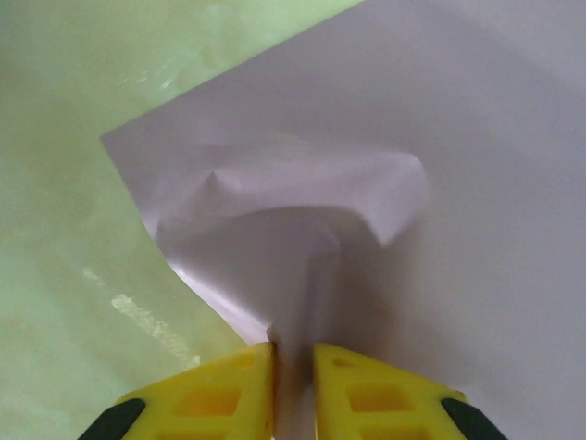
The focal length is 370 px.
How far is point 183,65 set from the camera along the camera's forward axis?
0.282ft

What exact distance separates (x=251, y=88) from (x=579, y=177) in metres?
0.08

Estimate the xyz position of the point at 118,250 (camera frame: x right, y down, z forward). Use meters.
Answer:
(-0.044, 0.008, 0.091)

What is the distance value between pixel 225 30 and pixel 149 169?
3.8 cm

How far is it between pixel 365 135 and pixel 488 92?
3.1cm

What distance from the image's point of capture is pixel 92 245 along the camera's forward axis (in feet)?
0.30

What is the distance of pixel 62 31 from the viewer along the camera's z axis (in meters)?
0.09

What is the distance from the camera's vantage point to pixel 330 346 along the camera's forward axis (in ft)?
0.28

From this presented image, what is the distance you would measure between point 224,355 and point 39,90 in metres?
0.08

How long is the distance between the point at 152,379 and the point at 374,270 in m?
0.06

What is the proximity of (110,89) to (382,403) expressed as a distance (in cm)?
9.3

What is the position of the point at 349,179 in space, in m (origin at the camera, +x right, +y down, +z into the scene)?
(0.014, -0.010, 0.088)

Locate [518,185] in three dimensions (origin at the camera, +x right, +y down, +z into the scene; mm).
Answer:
(55, -8, 89)

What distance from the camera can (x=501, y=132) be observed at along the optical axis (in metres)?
0.09

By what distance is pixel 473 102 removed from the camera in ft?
0.28

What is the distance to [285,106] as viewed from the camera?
0.285 ft

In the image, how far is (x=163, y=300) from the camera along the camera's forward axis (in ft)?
0.30

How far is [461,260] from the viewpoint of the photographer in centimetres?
9.0
